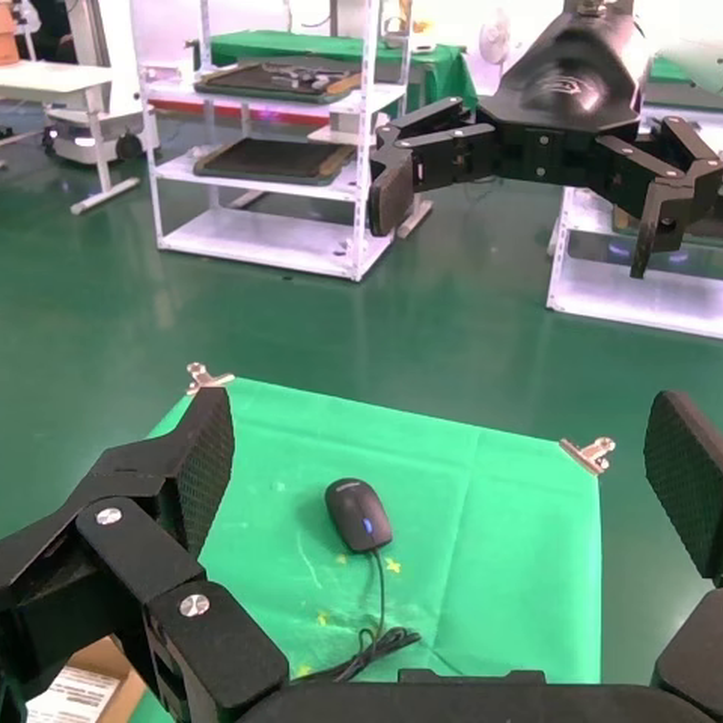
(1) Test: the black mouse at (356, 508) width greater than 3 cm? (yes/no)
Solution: Yes.
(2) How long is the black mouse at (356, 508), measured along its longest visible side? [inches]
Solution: Approx. 3.6 in.
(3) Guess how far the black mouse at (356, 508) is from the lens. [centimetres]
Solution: Approx. 73.6 cm.
